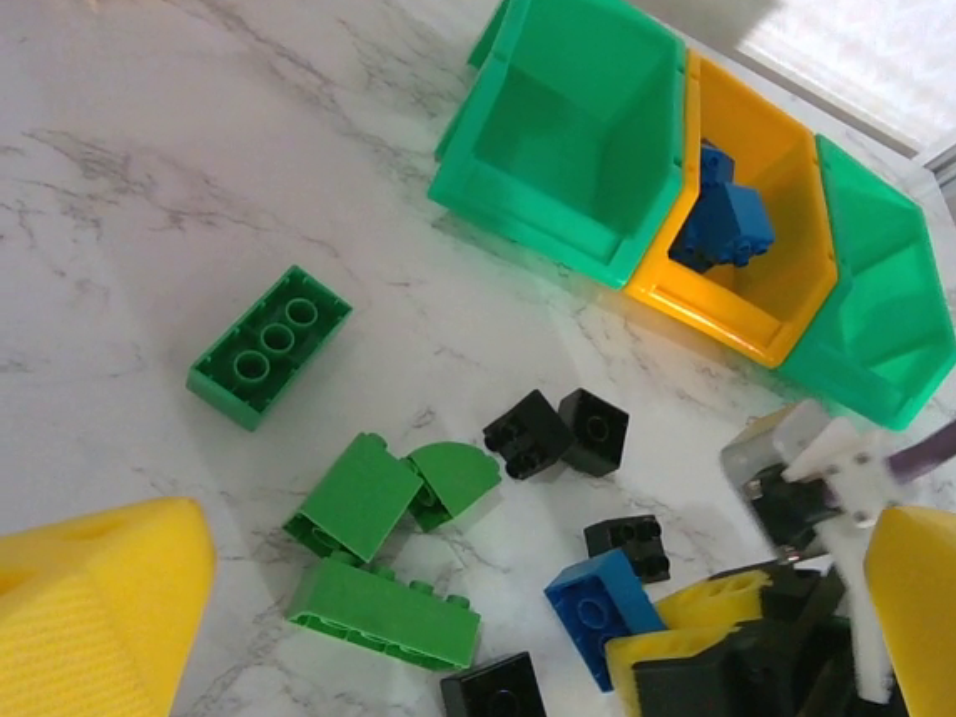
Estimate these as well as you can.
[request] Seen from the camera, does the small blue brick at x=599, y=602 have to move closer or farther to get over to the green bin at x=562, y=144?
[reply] farther
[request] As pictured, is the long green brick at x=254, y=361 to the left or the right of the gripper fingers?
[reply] left
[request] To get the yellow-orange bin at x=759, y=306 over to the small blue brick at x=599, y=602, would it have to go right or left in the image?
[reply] left
